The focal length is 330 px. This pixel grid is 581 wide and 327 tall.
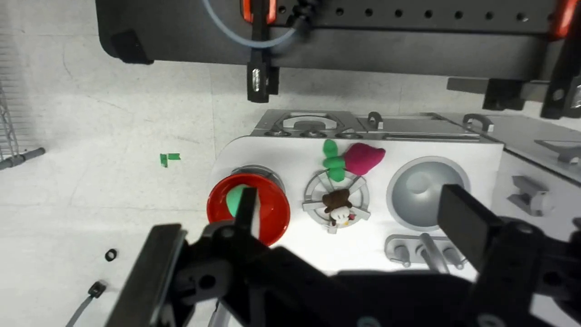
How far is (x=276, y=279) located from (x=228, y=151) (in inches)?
23.64

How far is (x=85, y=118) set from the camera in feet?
3.713

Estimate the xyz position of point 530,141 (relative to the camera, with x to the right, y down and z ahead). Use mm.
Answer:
(460, -43, 638)

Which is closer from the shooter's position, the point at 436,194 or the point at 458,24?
the point at 458,24

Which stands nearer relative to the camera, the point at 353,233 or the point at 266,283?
the point at 266,283

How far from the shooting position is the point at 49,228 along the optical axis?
1.274 meters

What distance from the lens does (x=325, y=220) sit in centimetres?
68.1

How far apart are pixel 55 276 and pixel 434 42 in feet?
5.264

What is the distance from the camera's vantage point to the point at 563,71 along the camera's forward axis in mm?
271

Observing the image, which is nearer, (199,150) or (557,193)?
(557,193)

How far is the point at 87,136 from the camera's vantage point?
1.152 meters

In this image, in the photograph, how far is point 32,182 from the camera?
47.91 inches

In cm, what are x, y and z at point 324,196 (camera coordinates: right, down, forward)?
(6.7, 6.3, 64.5)

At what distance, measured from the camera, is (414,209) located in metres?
0.691

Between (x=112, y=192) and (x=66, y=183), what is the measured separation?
168 millimetres

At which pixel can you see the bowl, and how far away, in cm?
(276, 206), 65.0 cm

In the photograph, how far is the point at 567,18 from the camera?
0.270 m

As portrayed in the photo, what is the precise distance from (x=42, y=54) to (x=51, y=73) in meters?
0.062
